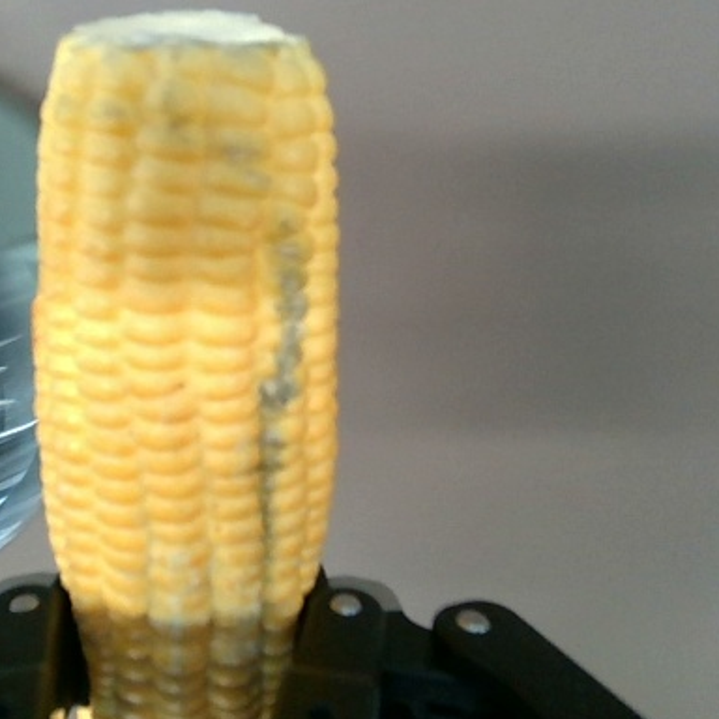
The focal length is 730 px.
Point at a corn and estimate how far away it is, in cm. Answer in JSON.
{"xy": [186, 304], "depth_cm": 10.1}
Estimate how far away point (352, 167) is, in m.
0.388
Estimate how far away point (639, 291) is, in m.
0.392
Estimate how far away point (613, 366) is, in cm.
40.9
